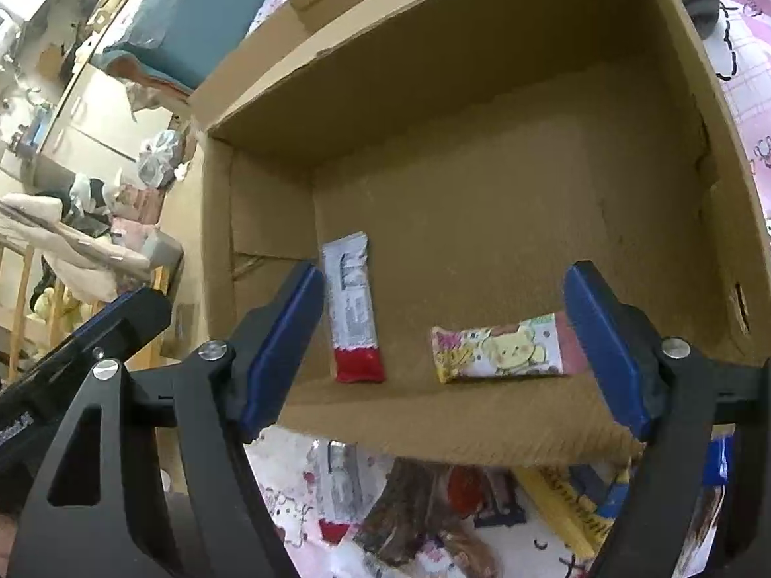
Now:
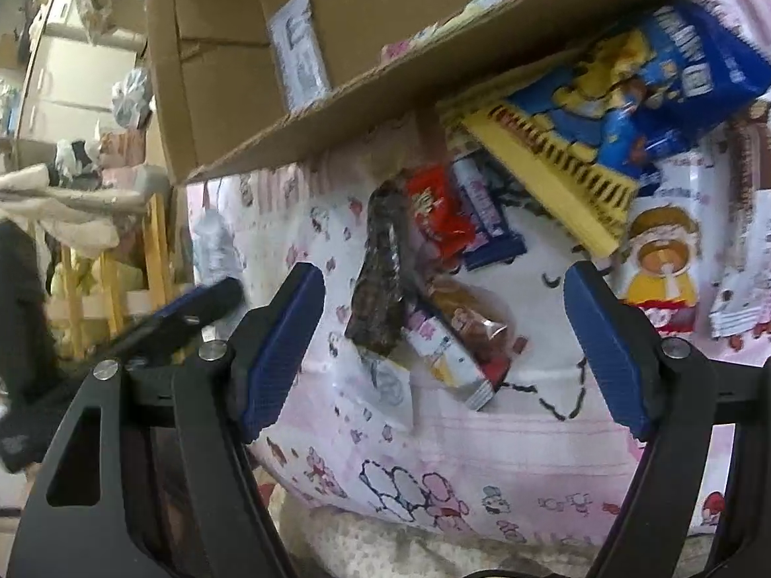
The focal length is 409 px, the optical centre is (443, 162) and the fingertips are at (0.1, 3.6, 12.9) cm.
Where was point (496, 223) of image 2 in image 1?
[506, 502]
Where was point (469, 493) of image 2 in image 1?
out of view
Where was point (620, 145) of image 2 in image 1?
[615, 506]
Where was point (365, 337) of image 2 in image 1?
[377, 547]
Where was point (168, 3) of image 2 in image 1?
[224, 211]
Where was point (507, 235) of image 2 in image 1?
[513, 511]
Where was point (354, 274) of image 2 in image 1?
[373, 500]
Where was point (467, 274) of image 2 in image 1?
[474, 526]
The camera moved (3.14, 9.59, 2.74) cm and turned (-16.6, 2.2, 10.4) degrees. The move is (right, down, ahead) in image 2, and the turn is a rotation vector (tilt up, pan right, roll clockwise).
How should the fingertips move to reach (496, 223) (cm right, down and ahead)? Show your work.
In image 1: (506, 502)
Lens distortion: too large to triangulate
Estimated depth ≈ 18.2 cm
Right of the camera = (x - centre x) * depth / focal length = (496 - 443) * 18.2 / 409 = 2.4 cm
Down from the camera = (y - centre y) * depth / focal length = (223 - 162) * 18.2 / 409 = 2.7 cm
From the fingertips = (right, down, depth) - fingertips = (2.4, 2.7, 18.2) - (0.1, 3.6, 12.9) = (2.3, -0.9, 5.3) cm
Would the fingertips close on that exact spot? no
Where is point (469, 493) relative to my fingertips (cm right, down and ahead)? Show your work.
In image 1: out of view, so can't triangulate
Estimated depth ≈ 16.8 cm
Right of the camera ≈ 1.5 cm
Down from the camera ≈ 18.1 cm
From the fingertips = (right, down, depth) - fingertips = (1.5, 18.1, 16.8) - (0.1, 3.6, 12.9) = (1.4, 14.5, 3.9) cm
Would the fingertips close on that exact spot? no
